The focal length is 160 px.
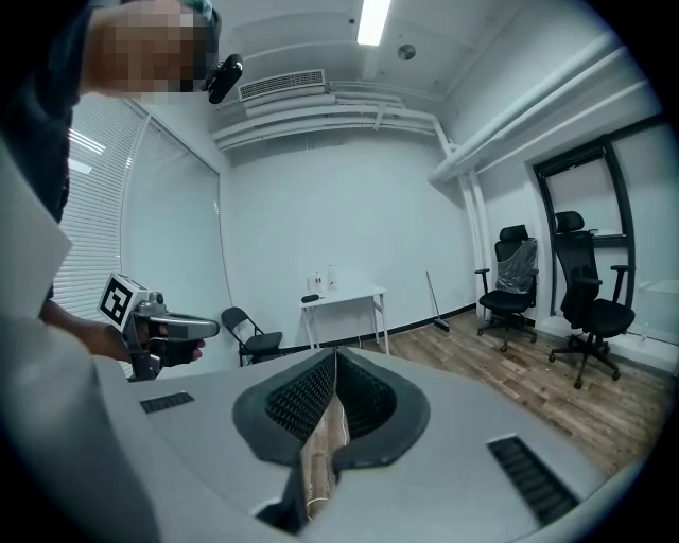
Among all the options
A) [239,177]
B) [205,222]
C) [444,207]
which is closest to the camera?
[205,222]

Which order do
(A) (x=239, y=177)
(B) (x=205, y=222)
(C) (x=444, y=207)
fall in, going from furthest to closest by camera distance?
(C) (x=444, y=207)
(A) (x=239, y=177)
(B) (x=205, y=222)

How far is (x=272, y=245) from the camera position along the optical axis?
1866mm

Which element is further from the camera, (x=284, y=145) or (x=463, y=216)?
(x=463, y=216)

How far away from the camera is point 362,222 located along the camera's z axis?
193.0 cm

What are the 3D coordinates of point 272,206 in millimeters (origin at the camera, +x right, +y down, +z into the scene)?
(-812, -775, 1855)

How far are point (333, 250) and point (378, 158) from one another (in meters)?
1.448

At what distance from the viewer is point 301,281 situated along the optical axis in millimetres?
1901

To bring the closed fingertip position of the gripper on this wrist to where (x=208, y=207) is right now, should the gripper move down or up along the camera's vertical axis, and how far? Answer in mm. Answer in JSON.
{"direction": "up", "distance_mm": 704}

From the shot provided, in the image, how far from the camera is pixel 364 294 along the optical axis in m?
1.393

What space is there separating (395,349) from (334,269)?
3.831 feet

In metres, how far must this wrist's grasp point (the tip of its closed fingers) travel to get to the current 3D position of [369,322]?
2.033

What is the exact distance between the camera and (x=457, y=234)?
203.2 centimetres

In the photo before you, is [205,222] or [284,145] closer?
[205,222]

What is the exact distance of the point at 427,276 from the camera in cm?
200.7

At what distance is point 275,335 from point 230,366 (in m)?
0.589

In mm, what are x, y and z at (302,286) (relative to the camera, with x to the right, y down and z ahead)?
(-413, 229, 1904)

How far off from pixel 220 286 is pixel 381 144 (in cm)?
277.0

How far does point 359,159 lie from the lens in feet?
6.284

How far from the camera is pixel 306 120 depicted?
4.906 feet

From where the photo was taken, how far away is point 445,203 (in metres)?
2.011

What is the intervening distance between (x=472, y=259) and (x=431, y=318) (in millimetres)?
1158

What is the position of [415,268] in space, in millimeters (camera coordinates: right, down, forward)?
(1037, 11, 1992)

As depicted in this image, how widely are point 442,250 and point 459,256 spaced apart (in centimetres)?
33.9

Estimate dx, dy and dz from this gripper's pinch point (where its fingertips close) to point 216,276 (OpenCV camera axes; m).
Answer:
(-1.251, 0.034, 1.344)

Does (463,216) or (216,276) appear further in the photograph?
(463,216)

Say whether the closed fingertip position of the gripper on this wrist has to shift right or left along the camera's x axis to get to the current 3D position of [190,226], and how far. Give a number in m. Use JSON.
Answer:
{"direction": "left", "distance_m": 1.309}
